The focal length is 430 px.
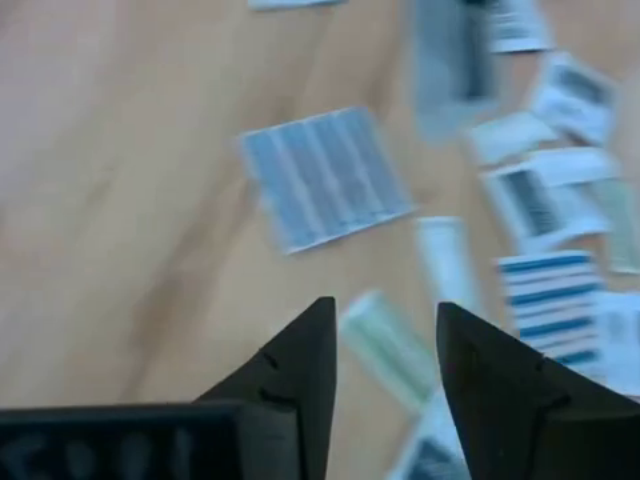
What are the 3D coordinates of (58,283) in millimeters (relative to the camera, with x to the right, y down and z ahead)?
(-95, 16, 164)

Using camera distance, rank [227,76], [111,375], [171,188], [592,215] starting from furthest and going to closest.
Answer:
[592,215] → [227,76] → [171,188] → [111,375]

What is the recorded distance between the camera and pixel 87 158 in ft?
0.590

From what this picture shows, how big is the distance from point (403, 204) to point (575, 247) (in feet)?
0.322

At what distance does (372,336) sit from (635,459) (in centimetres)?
14.3

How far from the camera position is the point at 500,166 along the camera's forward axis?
0.224 m

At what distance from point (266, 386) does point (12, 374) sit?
0.430ft

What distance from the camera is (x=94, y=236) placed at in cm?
17.1

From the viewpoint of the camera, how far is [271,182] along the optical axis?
0.635ft

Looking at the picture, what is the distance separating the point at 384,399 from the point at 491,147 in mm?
143

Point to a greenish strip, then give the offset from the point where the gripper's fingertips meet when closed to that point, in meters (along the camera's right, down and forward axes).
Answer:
(382,348), offset (0.008, 0.026, 0.073)

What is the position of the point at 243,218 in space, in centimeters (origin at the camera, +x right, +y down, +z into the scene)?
(-3.2, -0.9, 18.6)

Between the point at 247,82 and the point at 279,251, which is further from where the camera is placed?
the point at 247,82

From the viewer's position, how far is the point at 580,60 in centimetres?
26.4

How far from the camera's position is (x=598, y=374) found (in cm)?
19.9

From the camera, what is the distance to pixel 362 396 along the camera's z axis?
0.174 m

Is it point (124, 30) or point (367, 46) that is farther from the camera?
point (367, 46)

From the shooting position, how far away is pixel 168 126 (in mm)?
191
